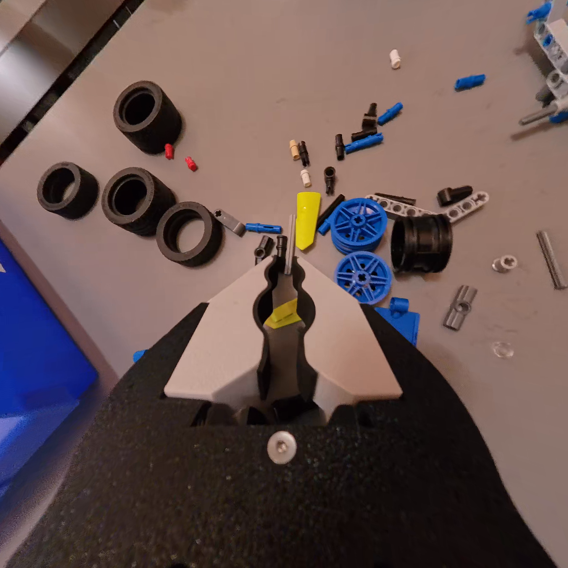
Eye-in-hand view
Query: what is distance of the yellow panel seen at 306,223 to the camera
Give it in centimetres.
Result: It's roughly 15 cm from the lens.
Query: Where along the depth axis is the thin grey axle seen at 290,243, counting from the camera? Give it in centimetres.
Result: About 15 cm.
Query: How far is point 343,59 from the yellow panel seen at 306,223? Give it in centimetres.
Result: It's about 13 cm.
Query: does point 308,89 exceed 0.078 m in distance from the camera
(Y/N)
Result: Y.
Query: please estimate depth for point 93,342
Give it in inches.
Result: It's roughly 7 in from the lens.
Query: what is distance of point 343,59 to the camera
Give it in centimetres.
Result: The depth is 17 cm.
